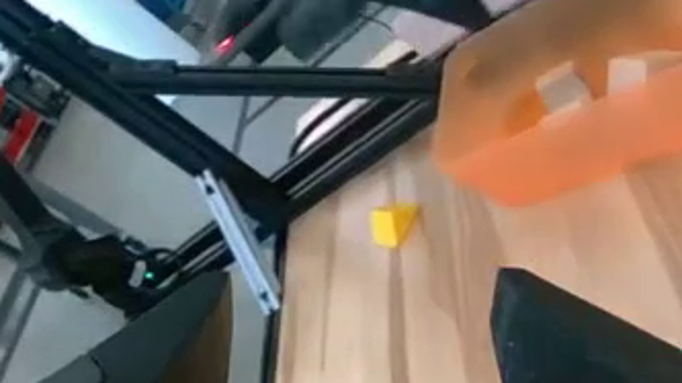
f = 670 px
Prompt: vertically in the picture, does the yellow block at (390, 220) go down or up to reach the orange tray at (646, 5)?
Response: up

Prompt: Without touching the camera, which way should the orange tray at (646, 5) be moved sideways so that it's centred horizontally in the frame?
Response: left

Prompt: Seen in this image, does the gripper lie right or left of the yellow block at (390, 220)?
Response: left

